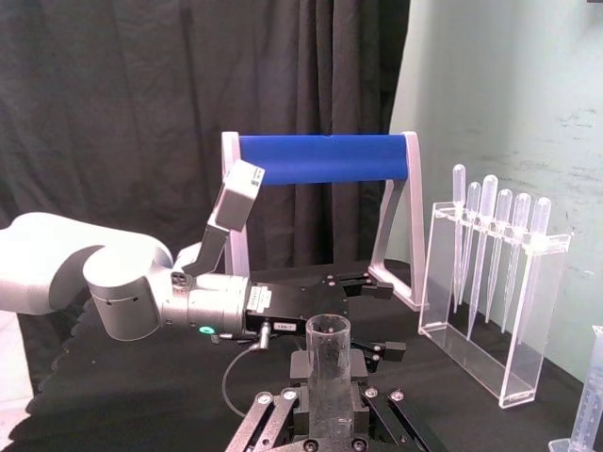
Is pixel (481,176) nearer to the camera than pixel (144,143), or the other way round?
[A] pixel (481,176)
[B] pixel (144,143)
[A] pixel (481,176)
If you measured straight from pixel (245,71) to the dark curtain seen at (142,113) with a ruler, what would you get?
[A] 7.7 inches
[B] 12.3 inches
[B] 12.3 inches
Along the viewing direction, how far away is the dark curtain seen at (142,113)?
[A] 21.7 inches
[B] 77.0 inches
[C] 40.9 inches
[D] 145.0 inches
[C] 40.9 inches
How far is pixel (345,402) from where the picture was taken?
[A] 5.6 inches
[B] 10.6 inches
[A] 5.6 inches
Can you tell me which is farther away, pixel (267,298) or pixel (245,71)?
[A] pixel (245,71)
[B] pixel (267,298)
[A] pixel (245,71)
